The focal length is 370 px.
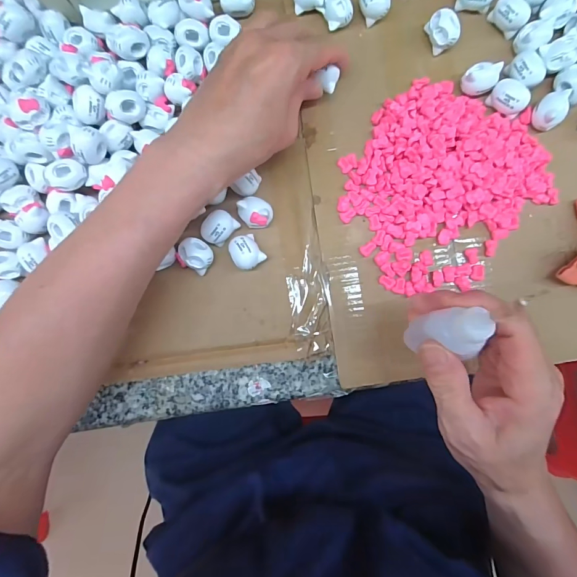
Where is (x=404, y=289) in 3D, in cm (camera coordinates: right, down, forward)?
(8.6, 0.1, 26.9)

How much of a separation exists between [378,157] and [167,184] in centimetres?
15.4

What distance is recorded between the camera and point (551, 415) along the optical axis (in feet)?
0.602

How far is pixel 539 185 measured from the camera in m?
0.262

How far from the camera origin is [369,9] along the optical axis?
272 mm

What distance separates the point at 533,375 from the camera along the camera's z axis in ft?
0.596

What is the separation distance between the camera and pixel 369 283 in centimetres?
27.3

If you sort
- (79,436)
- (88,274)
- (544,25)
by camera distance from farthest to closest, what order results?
(79,436), (544,25), (88,274)

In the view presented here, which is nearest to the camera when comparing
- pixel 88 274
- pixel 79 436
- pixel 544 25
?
pixel 88 274

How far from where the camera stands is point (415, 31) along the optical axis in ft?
0.922

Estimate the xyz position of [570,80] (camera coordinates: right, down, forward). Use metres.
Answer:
(0.200, -0.147, 0.254)

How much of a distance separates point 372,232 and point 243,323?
4.73 inches

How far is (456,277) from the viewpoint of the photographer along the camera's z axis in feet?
0.882

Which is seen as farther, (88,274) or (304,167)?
(304,167)

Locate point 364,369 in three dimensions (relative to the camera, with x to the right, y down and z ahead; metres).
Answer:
(0.057, 0.060, 0.275)

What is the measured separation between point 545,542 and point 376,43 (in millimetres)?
364

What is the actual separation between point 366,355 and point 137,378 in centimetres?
17.5

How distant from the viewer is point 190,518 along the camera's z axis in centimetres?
37.2

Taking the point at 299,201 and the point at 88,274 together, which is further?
the point at 299,201

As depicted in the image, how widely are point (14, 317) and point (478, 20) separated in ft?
1.218

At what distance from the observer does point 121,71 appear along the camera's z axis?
27.5 cm

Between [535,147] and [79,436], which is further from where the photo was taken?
[79,436]

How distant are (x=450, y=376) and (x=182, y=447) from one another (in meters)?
0.329
